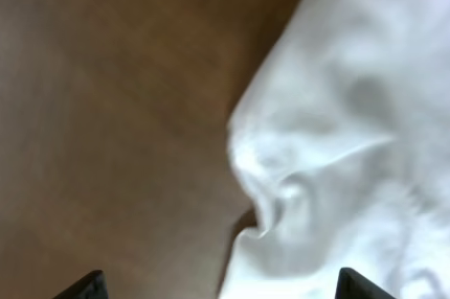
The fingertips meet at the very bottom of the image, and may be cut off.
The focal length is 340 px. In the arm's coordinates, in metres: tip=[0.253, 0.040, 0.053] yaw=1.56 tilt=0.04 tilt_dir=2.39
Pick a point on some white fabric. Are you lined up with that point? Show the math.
White fabric: at (395, 121)
Where the gripper would land: (219, 181)
Gap right in the image ≈ 0.076 m
Gap up in the image ≈ 0.029 m
Image right, in the arm's axes = (cos(yaw), sin(yaw)) = (cos(1.56), sin(1.56)) = (0.011, 1.000)
Image up, in the arm's axes = (-sin(yaw), cos(yaw)) = (-1.000, 0.011)
Move = gap right × image right + gap up × image up = 0.076 × (0.011, 1.000) + 0.029 × (-1.000, 0.011) = (-0.028, 0.076) m
Goal = tip + move = (0.253, 0.040) + (-0.028, 0.076) = (0.225, 0.116) m
Length of the move = √((-0.028)² + 0.076²) = 0.081 m
Lined up (within 0.02 m)? 0.081 ≥ 0.02, so no
